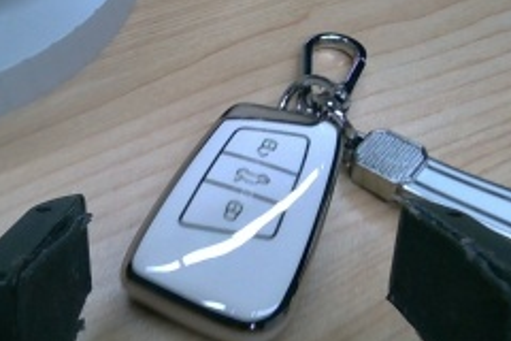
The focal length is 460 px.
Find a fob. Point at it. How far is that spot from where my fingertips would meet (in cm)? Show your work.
Where the fingertips would meet: at (235, 231), depth ≈ 11.4 cm
Fob: at (220, 252), depth ≈ 10.6 cm
Forward = object depth - fingertip depth = 10.6 - 11.4 = -0.8 cm
Right of the fingertips ≈ -0.4 cm
Down from the fingertips ≈ 0.4 cm
Straight-line distance = sqrt(forward^2 + right^2 + down^2) = sqrt((-0.8)^2 + (-0.4)^2 + 0.4^2) = 1.0 cm
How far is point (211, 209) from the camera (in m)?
0.11
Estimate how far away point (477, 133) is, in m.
0.15
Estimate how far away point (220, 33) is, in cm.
16.8
